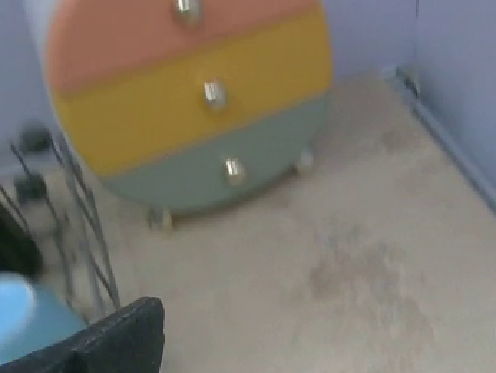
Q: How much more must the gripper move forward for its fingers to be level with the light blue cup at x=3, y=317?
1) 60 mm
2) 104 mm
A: 2) 104 mm
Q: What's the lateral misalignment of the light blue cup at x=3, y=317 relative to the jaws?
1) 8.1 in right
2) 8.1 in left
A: 2) 8.1 in left
